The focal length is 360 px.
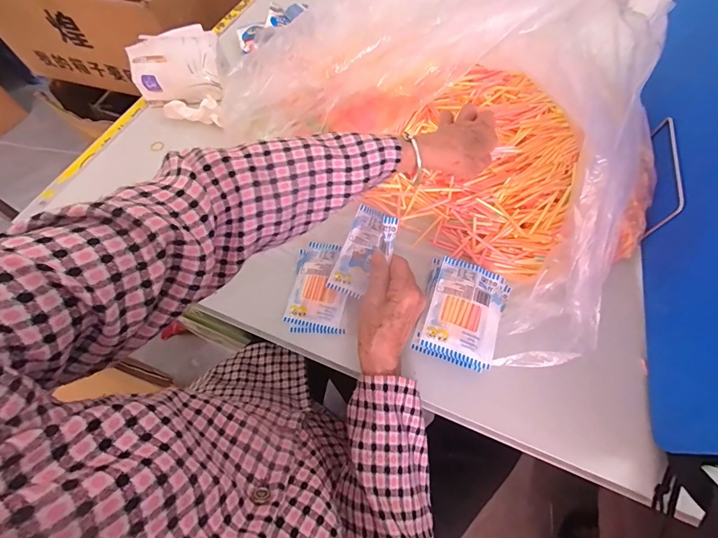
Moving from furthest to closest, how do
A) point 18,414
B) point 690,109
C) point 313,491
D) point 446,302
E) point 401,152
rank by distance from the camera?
1. point 690,109
2. point 446,302
3. point 401,152
4. point 313,491
5. point 18,414

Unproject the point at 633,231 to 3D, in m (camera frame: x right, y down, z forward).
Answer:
(0.327, -0.046, 0.424)

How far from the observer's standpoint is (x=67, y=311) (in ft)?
0.652

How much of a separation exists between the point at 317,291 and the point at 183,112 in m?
0.360

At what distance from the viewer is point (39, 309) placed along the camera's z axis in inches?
7.25

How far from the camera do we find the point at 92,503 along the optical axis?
0.163 meters

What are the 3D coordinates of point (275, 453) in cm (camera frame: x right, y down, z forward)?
(-6.8, 14.9, 30.4)

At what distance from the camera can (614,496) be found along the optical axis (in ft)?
2.056

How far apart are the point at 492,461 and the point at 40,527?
21.41 inches

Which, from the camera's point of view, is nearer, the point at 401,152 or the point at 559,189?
the point at 401,152

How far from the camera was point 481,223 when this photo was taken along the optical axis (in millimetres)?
448

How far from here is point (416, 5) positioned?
38.4 centimetres

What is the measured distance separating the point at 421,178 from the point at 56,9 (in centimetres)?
85.5

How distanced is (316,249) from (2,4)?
90.6cm

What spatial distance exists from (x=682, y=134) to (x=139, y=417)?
0.698m

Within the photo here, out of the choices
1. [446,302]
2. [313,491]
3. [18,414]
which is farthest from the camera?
[446,302]

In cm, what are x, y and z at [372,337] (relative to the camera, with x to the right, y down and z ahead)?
(1.3, 6.4, 34.8)

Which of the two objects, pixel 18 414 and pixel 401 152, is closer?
pixel 18 414

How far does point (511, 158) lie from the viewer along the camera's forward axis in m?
0.462

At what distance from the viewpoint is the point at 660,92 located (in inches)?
20.19

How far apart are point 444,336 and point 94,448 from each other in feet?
0.924

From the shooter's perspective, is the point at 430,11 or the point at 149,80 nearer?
the point at 430,11

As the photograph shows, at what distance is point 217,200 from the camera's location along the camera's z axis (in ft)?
0.928
